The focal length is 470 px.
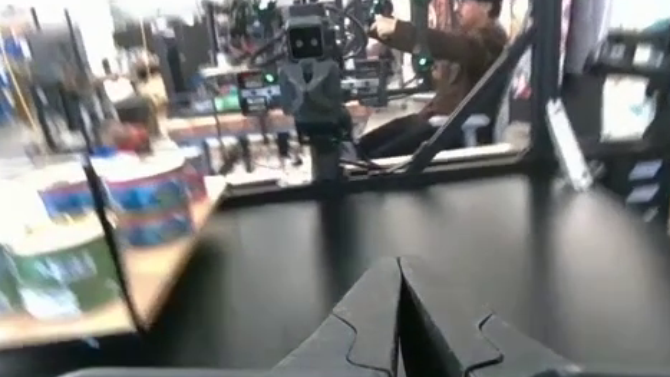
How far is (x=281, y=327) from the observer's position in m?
0.42

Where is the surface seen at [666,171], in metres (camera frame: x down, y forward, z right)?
(-0.030, 0.760, 0.566)

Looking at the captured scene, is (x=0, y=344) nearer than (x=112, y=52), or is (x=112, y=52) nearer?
(x=0, y=344)

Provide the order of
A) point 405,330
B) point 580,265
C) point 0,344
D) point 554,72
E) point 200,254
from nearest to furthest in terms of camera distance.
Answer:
point 405,330 < point 0,344 < point 580,265 < point 200,254 < point 554,72

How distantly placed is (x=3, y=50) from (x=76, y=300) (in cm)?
450.7

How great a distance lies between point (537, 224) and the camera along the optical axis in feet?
1.81

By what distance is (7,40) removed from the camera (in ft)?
12.84

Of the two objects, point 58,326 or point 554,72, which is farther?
point 554,72

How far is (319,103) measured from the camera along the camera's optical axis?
0.54m

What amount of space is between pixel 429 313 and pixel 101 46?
442.3 cm

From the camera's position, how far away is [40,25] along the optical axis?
3.92 meters

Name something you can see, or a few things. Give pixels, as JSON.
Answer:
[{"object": "person", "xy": [462, 35]}]

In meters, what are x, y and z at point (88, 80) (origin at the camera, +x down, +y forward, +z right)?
(-0.896, 3.989, -2.054)

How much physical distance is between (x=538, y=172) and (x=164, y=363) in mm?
605

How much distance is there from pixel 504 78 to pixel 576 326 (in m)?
0.47

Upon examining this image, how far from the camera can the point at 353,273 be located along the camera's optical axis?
1.628 feet

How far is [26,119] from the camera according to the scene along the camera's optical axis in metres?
4.13

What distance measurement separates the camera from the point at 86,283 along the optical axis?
0.39 meters
